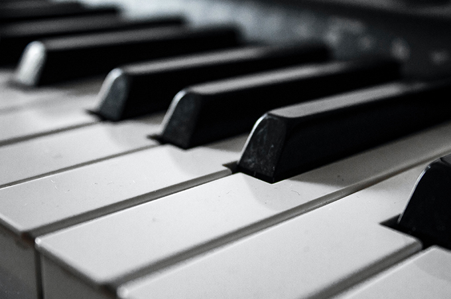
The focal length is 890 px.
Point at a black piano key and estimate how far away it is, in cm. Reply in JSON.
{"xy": [262, 98], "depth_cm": 22.4}
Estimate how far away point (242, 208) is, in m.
0.18
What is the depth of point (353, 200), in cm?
18.0
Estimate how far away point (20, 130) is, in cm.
21.5
